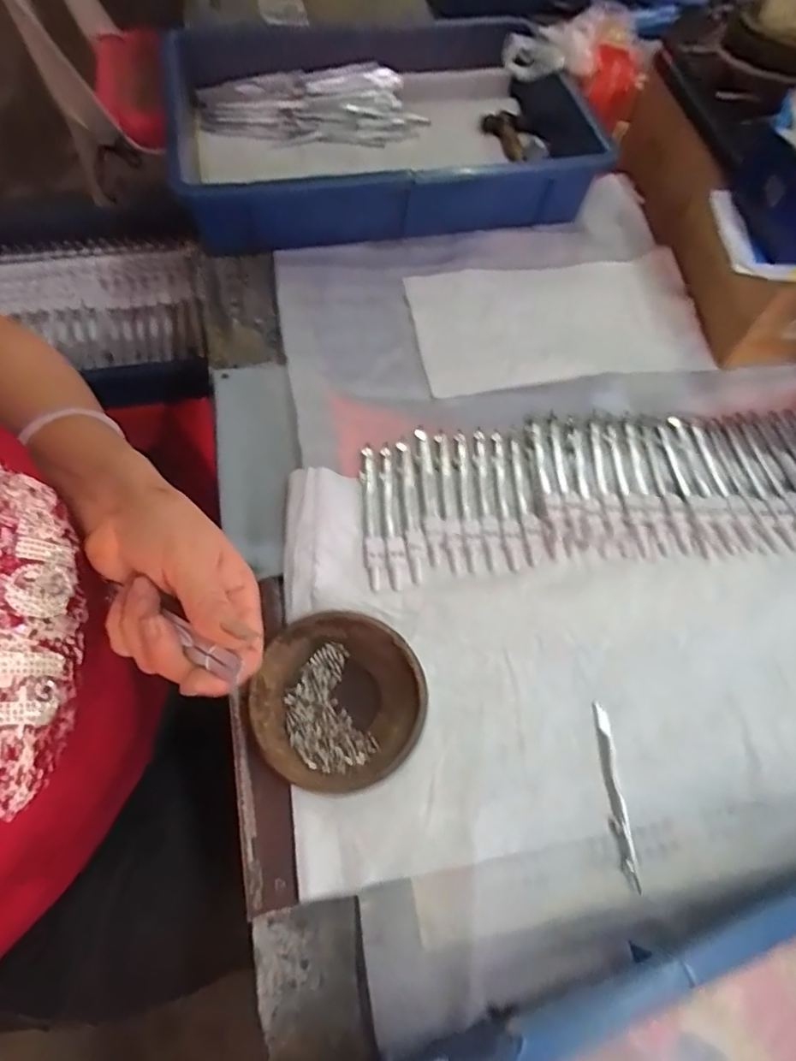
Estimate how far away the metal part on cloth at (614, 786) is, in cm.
35.7
